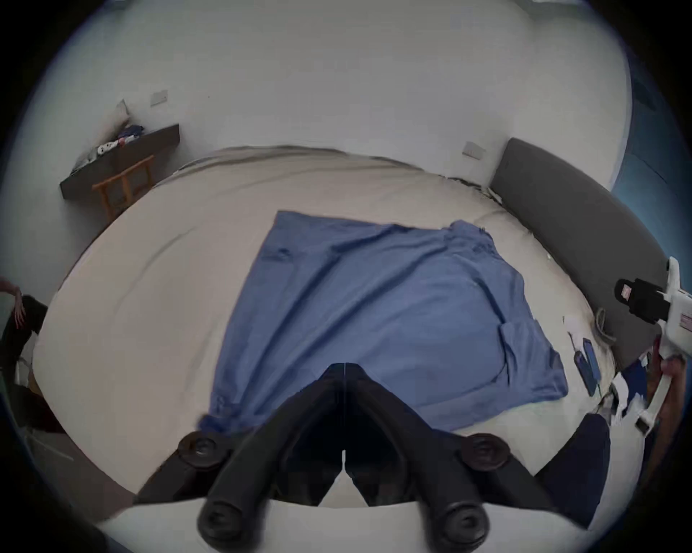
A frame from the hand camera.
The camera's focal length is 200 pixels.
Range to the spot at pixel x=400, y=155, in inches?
44.2
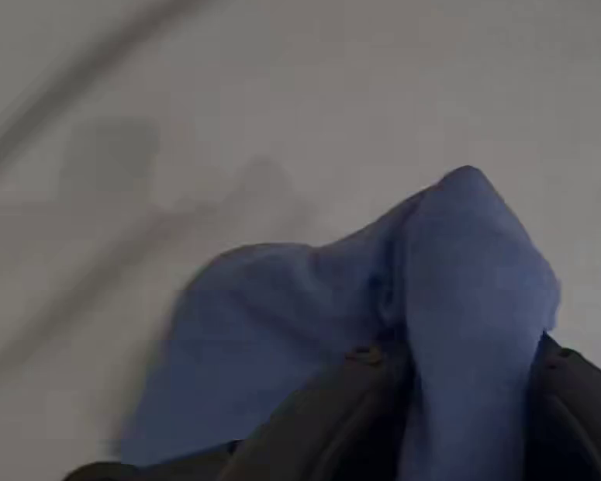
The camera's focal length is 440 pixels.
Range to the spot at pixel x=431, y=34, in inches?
13.8
